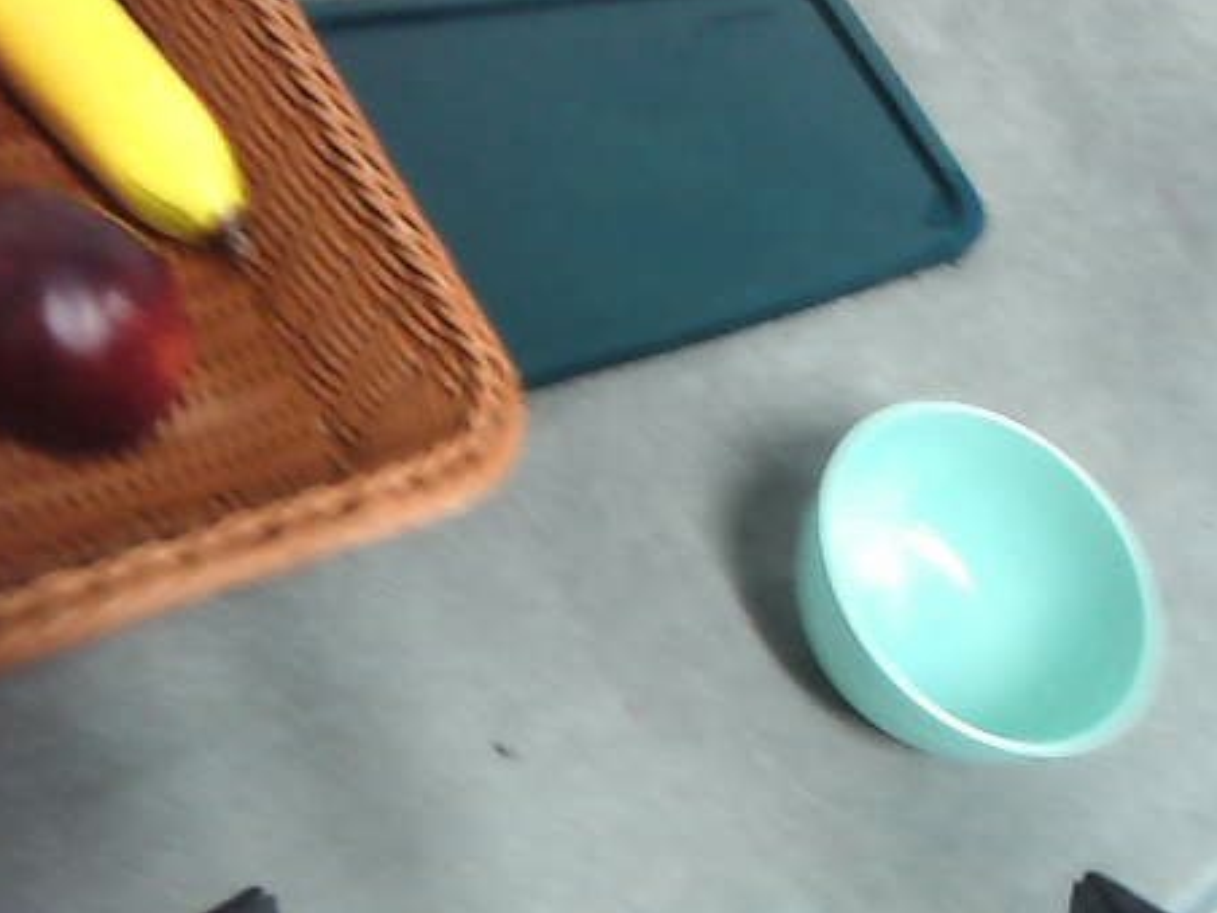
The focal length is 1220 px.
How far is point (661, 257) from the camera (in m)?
0.453
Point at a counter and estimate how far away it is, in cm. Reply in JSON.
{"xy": [604, 863], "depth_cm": 35.5}
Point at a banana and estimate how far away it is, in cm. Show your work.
Location: (103, 90)
Opposite edges: (57, 141), (161, 51)
Apparent span = √((161 − 57)² + (141 − 51)²) = 138 px
Actual span ≈ 3.8 cm
Depth = focal length × actual span / apparent span = 1220 × 3.8 / 138 = 33.6 cm
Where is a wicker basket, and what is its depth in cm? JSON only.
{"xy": [335, 375], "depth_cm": 36.3}
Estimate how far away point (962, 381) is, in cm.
49.4
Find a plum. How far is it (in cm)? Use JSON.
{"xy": [49, 316], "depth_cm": 28.8}
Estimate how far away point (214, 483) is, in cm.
34.6
